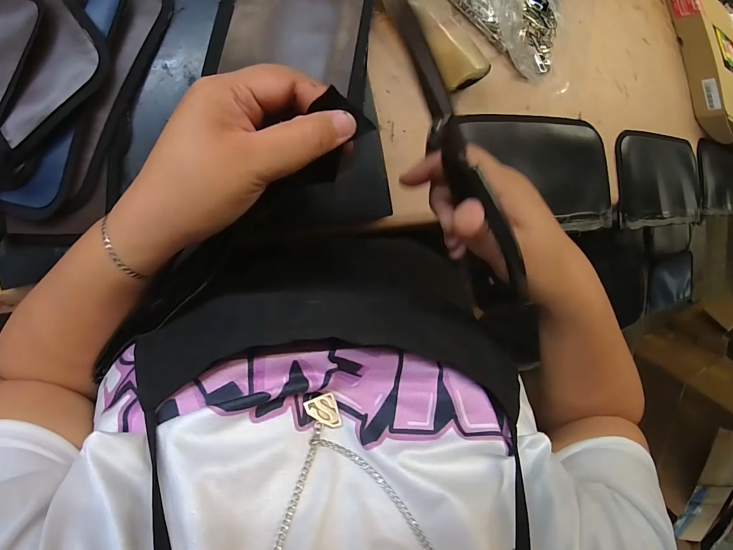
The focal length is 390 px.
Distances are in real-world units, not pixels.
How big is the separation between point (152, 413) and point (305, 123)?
0.16 meters

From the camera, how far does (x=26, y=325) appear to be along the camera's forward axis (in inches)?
7.16

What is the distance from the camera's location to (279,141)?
0.17 metres

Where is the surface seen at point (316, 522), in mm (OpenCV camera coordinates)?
(-19, 115, 155)

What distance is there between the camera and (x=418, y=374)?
0.20 metres

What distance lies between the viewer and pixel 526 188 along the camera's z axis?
0.748 feet

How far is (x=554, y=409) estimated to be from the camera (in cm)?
30.2

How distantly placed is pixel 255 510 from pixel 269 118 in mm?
194

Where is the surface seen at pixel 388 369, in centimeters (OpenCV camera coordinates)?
(1.2, 4.9, 20.2)

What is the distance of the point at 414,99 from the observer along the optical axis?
34.4cm

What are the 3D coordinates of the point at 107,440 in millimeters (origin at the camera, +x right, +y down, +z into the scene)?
(-117, 77, 139)

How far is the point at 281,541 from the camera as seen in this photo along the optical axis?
14.2 centimetres

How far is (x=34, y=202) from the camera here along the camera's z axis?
0.791 feet

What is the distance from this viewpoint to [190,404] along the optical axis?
169mm

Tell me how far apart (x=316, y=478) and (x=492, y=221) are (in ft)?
0.52
